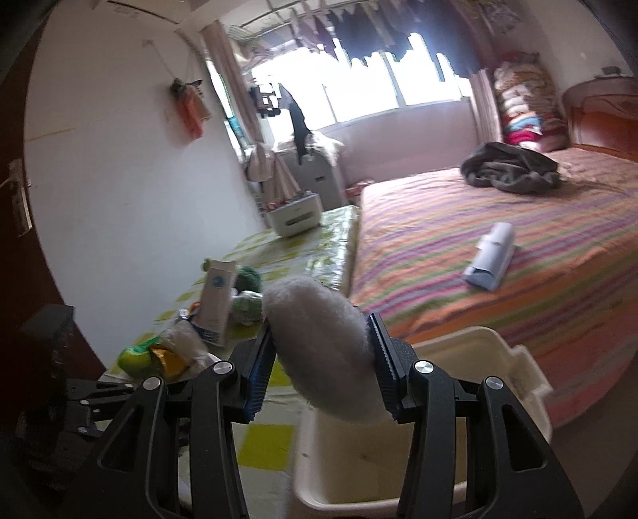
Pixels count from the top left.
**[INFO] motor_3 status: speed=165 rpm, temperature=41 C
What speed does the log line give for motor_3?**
165 rpm

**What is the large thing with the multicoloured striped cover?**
A bed

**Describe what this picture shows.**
A black gripper holds a fluffy pale grey object above a cream plastic tub in a bedroom, beside a table with a green and white covering.

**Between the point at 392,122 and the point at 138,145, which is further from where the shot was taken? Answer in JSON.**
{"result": "point at 392,122"}

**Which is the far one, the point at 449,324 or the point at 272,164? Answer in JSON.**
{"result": "point at 272,164"}

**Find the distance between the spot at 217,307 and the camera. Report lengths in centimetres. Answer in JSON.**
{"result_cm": 37.2}

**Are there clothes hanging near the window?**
Yes, several clothes are hanging in front of the window.

